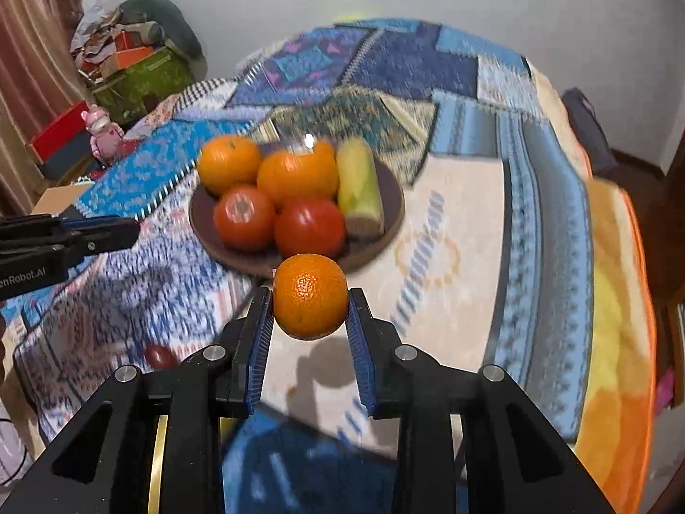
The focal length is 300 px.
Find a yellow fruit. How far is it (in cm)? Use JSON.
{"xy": [310, 294], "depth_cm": 10.5}
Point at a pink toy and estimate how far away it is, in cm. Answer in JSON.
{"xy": [106, 137], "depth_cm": 81.7}
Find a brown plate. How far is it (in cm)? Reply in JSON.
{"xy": [358, 253], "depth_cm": 21.2}
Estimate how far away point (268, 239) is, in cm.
21.0
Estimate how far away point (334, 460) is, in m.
0.122
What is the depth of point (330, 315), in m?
0.104
